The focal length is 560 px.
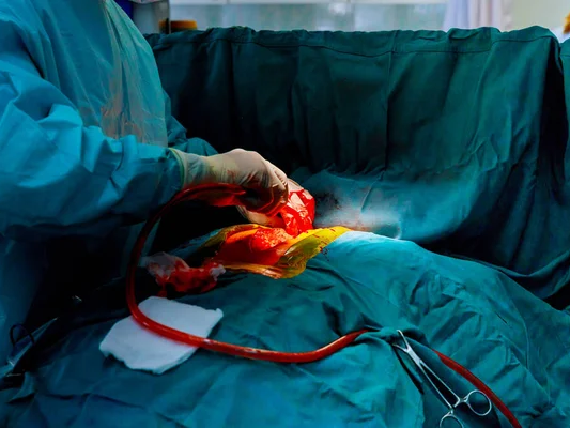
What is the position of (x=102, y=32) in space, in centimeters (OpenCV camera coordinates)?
(-33, -32, 101)

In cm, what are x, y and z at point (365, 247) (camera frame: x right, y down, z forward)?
(17, 7, 121)

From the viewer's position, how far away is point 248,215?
4.59 ft

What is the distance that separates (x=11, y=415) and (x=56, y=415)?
0.23 feet

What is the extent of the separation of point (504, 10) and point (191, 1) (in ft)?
4.34

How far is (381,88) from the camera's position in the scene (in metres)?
1.53

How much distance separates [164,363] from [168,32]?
142 cm

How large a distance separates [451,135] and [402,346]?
781 millimetres

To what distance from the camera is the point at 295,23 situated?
2.38 metres

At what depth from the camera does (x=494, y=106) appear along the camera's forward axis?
142cm

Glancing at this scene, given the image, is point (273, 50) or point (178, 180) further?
point (273, 50)

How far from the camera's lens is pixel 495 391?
3.10 ft

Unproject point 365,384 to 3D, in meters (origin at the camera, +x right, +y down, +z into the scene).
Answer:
(0.11, 0.24, 0.79)

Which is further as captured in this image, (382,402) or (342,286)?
(342,286)

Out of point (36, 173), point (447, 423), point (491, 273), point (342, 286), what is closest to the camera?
point (36, 173)

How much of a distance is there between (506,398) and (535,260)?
59 cm

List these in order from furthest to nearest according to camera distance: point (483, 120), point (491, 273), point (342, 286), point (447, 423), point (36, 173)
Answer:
1. point (483, 120)
2. point (491, 273)
3. point (342, 286)
4. point (447, 423)
5. point (36, 173)

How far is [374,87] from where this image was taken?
5.03 ft

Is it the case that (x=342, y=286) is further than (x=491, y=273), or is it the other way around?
(x=491, y=273)

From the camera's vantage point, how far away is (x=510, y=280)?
1.24 m

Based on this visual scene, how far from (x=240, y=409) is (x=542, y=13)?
2.38 metres

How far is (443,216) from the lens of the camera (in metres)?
1.44

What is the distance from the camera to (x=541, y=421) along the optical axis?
977 mm
